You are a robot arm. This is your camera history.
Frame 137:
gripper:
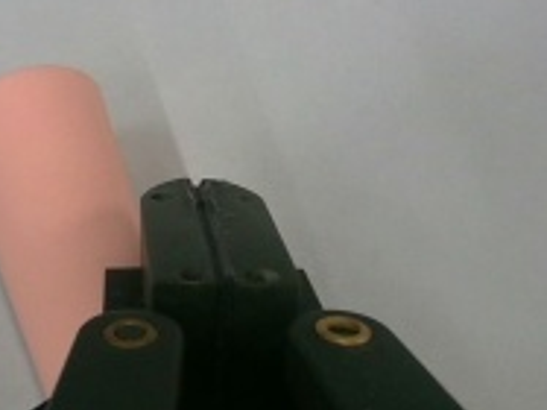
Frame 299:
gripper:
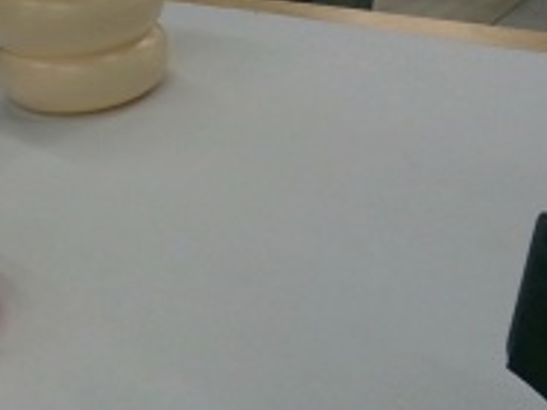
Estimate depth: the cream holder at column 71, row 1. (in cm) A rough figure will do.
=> about 31 centimeters
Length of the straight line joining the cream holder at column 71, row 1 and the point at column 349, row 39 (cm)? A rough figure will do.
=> about 20 centimeters
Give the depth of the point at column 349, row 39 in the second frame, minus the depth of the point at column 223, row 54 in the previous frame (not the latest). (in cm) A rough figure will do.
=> 29 centimeters
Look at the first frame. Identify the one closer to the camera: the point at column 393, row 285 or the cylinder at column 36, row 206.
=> the cylinder at column 36, row 206
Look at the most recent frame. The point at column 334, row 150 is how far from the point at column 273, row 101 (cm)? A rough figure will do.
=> about 7 centimeters
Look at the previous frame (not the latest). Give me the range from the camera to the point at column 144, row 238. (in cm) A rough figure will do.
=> about 9 centimeters
